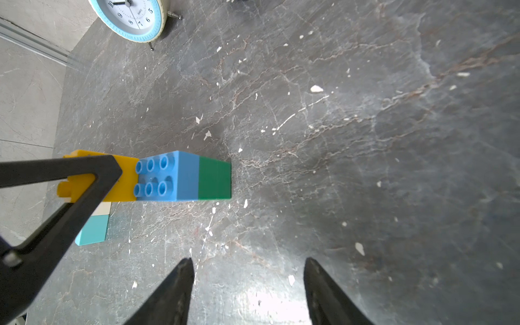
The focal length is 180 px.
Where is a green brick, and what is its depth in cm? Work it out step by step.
Location: (214, 179)
Edge pixels: (214, 159), (214, 199)
Size in pixels = 199 - 159 = 40 px
Real size ≈ 3.1 cm
Distance from the camera = focal length · real size / size in pixels = 180 · 3.1 / 40 = 13.9 cm
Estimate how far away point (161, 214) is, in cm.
21.5
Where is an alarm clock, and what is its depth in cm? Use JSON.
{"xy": [132, 17], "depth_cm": 22.7}
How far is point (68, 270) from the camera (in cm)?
33.7
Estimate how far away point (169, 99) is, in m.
0.237
